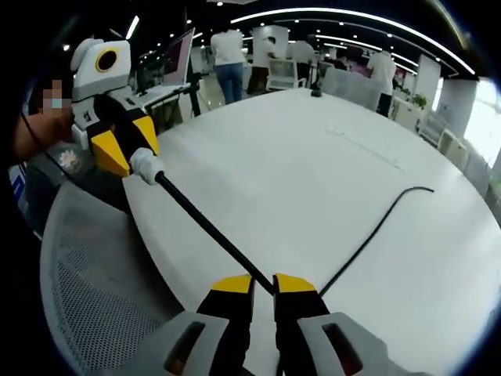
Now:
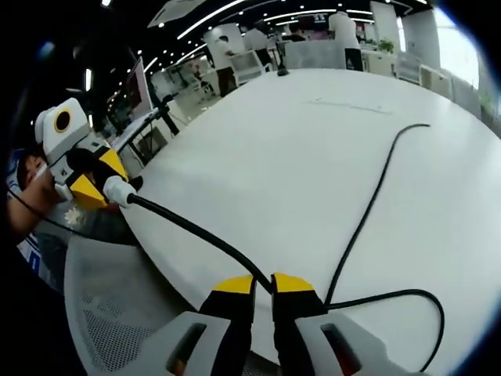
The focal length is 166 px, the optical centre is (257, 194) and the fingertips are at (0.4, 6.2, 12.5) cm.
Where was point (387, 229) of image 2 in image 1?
[371, 271]
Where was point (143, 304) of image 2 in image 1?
[114, 267]
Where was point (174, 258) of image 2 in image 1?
[165, 239]
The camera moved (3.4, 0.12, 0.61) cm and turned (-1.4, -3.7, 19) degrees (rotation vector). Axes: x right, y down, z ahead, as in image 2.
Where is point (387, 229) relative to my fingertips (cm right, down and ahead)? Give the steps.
Match in image 1: (371, 271)
Lens distortion: too large to triangulate
Estimated depth ≈ 17.0 cm
Right of the camera ≈ 17.7 cm
Down from the camera ≈ 4.7 cm
Offset = (right, down, depth) − fingertips = (17.7, 4.7, 17.0) − (0.4, 6.2, 12.5) = (17.3, -1.5, 4.5) cm
Would the fingertips close on that exact spot? no
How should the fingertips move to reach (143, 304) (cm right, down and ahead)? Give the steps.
Match in image 1: (114, 267)
Lens distortion: too large to triangulate
Estimated depth ≈ 16.7 cm
Right of the camera ≈ -17.5 cm
Down from the camera ≈ 16.9 cm
Offset = (right, down, depth) − fingertips = (-17.5, 16.9, 16.7) − (0.4, 6.2, 12.5) = (-17.9, 10.7, 4.2) cm
Would the fingertips close on that exact spot? no
